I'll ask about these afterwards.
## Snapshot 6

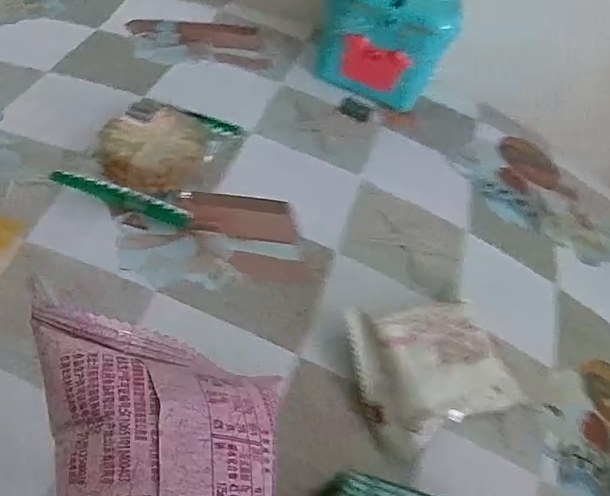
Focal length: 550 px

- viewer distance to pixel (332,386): 226 millimetres.
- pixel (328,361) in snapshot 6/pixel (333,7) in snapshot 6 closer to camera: Pixel (328,361) in snapshot 6.
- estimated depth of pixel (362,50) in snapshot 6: 334 millimetres.
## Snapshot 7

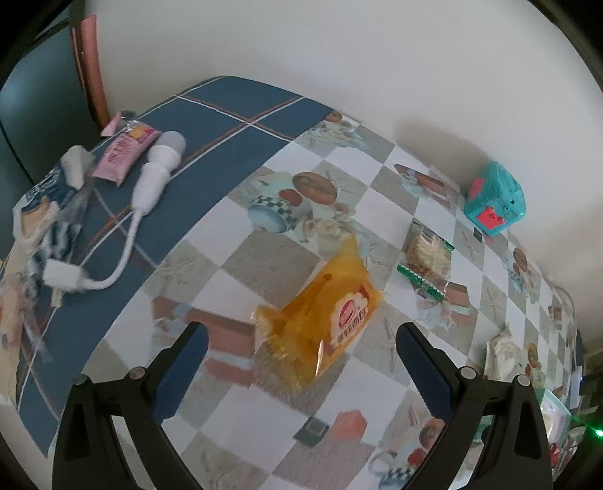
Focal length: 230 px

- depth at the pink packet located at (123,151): 195 millimetres.
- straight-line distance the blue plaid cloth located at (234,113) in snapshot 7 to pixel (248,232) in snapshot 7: 224 millimetres.
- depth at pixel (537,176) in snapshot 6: 378 millimetres.
